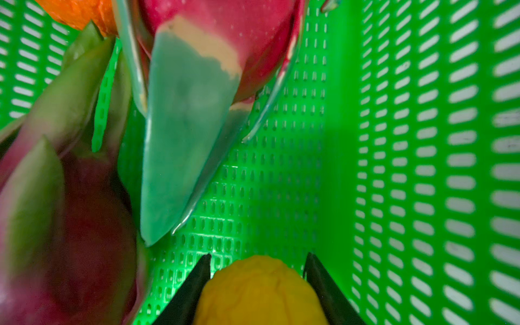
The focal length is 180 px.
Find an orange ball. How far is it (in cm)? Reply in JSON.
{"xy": [73, 12], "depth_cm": 10.0}
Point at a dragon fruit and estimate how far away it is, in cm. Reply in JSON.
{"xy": [74, 271], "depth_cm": 7.1}
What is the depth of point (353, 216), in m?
0.114
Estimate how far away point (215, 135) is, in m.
0.077
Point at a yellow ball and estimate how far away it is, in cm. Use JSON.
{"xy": [257, 291], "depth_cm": 6.4}
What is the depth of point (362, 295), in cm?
10.3
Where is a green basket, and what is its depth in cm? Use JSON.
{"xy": [374, 177], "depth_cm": 10.2}
